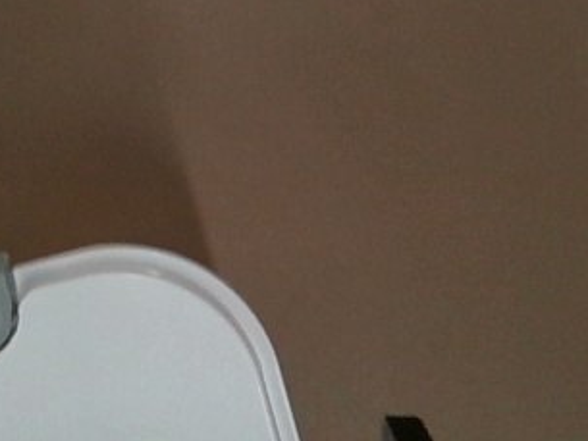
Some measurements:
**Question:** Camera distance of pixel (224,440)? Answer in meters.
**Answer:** 0.275 meters.

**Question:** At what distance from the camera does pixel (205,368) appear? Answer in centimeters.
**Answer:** 27.2 centimeters.

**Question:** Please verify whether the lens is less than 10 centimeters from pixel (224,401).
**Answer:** No.

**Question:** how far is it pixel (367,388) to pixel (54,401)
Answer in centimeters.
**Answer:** 21.7 centimeters.

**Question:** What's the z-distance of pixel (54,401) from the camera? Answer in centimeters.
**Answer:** 26.6 centimeters.

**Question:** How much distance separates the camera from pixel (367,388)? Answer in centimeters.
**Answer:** 44.0 centimeters.

